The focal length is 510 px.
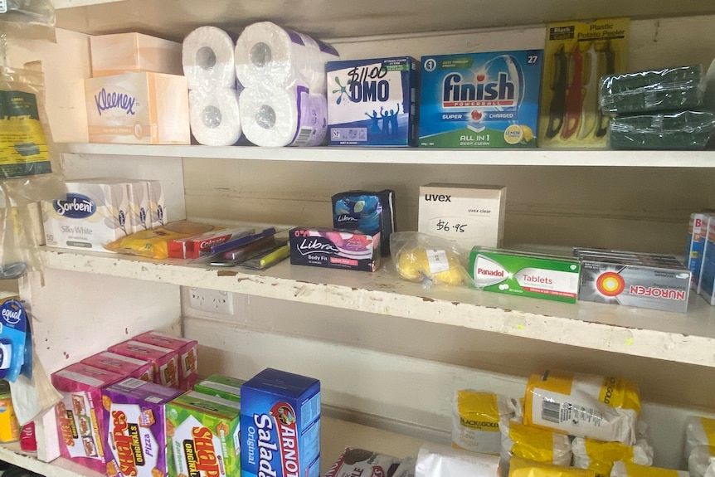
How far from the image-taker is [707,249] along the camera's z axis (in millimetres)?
711

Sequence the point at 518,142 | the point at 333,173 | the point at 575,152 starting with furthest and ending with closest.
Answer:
the point at 333,173 > the point at 518,142 > the point at 575,152

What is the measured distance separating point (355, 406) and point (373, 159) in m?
0.66

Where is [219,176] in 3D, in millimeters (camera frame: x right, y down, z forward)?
(-332, -150, 1218)

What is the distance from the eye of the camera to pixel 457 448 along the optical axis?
936mm

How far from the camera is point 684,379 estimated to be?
2.98 ft

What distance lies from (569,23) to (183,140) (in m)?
0.71

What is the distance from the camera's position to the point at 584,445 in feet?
2.69

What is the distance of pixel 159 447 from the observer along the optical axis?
95cm

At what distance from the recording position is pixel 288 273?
2.75 feet

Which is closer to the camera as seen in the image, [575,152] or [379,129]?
[575,152]

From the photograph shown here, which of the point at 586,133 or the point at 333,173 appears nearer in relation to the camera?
the point at 586,133

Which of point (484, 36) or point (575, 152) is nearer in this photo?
point (575, 152)

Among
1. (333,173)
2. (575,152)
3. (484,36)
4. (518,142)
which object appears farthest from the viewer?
(333,173)

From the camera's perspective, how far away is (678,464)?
931 millimetres

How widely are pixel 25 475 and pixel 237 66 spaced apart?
1.05m

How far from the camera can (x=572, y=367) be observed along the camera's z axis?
98 cm

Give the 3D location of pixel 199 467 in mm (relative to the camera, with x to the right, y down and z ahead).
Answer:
(-290, 421, 929)

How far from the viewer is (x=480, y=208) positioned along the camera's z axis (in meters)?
0.79

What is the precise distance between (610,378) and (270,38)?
2.72ft

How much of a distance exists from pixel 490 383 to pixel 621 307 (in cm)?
42

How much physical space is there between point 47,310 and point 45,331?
41mm

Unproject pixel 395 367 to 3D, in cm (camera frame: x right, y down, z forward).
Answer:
(8, 29, 113)
